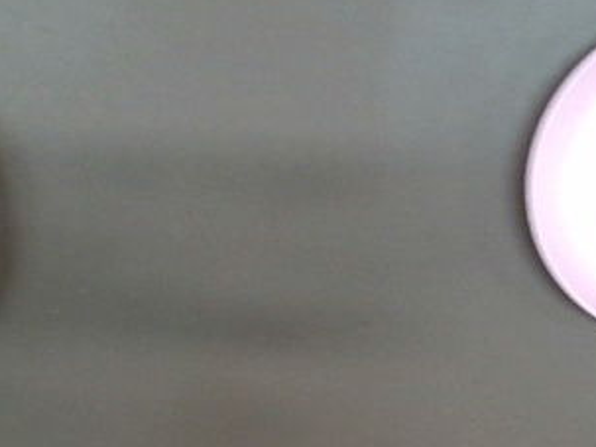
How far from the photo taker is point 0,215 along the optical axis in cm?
56.5

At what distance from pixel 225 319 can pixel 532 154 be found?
236 mm

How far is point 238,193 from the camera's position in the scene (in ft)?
1.721

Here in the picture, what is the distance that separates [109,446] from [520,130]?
0.380 metres

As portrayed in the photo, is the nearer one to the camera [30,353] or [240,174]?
[240,174]

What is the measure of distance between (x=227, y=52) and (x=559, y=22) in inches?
8.11

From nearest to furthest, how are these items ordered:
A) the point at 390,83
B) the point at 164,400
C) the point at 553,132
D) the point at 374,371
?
the point at 553,132
the point at 390,83
the point at 374,371
the point at 164,400

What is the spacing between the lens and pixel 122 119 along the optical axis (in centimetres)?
53.3

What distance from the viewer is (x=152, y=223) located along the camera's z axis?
0.541 metres

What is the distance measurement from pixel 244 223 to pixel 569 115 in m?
0.218

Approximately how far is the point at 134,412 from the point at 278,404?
0.114 m

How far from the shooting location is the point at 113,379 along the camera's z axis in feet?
1.867

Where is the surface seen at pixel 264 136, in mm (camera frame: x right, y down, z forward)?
(-22, -55, 514)

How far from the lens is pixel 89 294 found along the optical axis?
561 millimetres

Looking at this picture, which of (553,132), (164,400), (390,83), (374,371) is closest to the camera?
(553,132)

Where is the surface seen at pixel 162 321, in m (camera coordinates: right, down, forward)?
(-0.099, 0.072, 0.553)

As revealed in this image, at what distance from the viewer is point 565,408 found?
0.500 metres

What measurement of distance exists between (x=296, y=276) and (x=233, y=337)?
0.066 meters

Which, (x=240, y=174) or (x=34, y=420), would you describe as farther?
(x=34, y=420)

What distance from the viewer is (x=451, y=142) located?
1.606 ft

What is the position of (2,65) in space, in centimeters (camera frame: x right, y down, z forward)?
(-20.3, -10.6, 54.5)

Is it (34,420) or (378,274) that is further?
(34,420)

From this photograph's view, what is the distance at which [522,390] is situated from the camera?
50.5cm
